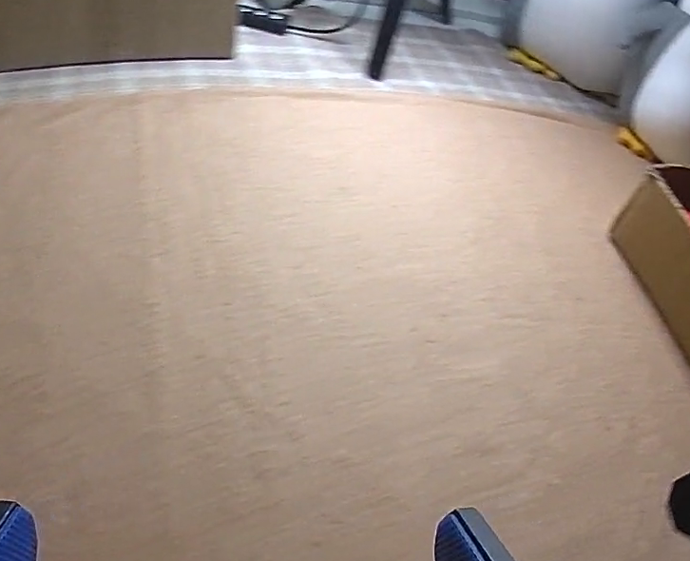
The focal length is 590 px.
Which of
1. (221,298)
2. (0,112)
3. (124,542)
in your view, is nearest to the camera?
(124,542)

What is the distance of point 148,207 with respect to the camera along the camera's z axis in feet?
1.00

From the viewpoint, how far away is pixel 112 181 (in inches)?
12.29

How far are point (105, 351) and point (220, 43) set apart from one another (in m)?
0.28

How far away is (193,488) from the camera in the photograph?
0.709ft

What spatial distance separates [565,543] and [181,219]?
0.26 metres

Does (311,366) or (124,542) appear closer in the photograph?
(124,542)

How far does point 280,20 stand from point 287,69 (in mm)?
73

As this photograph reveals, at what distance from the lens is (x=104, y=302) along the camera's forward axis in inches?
10.25

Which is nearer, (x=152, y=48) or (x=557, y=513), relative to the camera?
(x=557, y=513)

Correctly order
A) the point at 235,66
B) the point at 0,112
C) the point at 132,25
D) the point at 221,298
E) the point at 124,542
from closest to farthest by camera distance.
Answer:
the point at 124,542 → the point at 221,298 → the point at 0,112 → the point at 132,25 → the point at 235,66

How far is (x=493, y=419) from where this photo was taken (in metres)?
0.27

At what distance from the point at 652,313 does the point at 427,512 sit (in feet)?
0.75

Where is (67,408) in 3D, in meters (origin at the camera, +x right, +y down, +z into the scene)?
(-0.116, 0.053, 0.222)

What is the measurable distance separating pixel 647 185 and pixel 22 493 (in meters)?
0.40

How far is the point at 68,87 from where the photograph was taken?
1.204ft

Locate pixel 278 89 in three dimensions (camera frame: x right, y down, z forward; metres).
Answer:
(-0.044, -0.138, 0.406)

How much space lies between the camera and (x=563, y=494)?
257mm

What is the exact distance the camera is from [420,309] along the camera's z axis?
0.31 m

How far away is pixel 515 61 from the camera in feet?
1.83

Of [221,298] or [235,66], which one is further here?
[235,66]

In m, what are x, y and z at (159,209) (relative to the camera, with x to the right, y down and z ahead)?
(-0.100, -0.040, 0.306)

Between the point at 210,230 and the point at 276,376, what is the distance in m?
0.09
